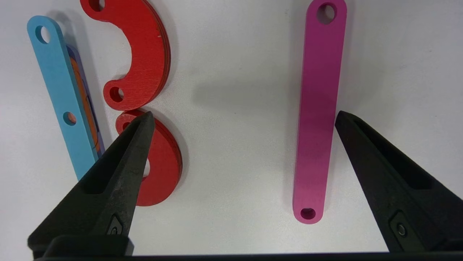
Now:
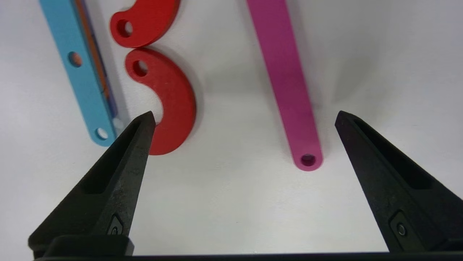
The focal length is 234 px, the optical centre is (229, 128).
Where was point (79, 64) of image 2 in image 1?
[73, 122]
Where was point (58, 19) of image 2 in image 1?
[56, 84]
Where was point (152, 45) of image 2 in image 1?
[142, 108]
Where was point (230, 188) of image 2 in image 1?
[214, 239]
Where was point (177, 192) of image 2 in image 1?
[162, 241]
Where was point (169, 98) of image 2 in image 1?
[156, 156]
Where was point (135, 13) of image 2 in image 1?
[128, 80]
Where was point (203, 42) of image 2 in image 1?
[189, 107]
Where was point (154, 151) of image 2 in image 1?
[141, 203]
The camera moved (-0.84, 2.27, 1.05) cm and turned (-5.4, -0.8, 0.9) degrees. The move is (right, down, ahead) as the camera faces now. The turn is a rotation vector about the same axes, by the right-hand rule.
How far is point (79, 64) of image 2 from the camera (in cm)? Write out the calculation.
In image 1: (73, 122)
Lens distortion: small
Corrected for the turn = (73, 122) rotated by (5.4, 0.8, -0.9) degrees = (76, 102)
Disparity in y = 102 - 64 = 38 px
Pixels from centre = 102 - 128 = -26 px
Depth = (focal length * move down - pixels from centre * move ahead) / disparity = (234 * 2.27 - (-26) * 1.05) / 38 = (531.18 - (-27.3)) / 38 = 558.48 / 38 = 14.7 cm
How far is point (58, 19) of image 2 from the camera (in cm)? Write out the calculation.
In image 1: (56, 84)
Lens distortion: small
Corrected for the turn = (56, 84) rotated by (5.4, 0.8, -0.9) degrees = (56, 64)
Disparity in y = 64 - 19 = 45 px
Pixels from centre = 64 - 128 = -64 px
Depth = (focal length * move down - pixels from centre * move ahead) / disparity = (234 * 2.27 - (-64) * 1.05) / 45 = (531.18 - (-67.2)) / 45 = 598.38 / 45 = 13.3 cm
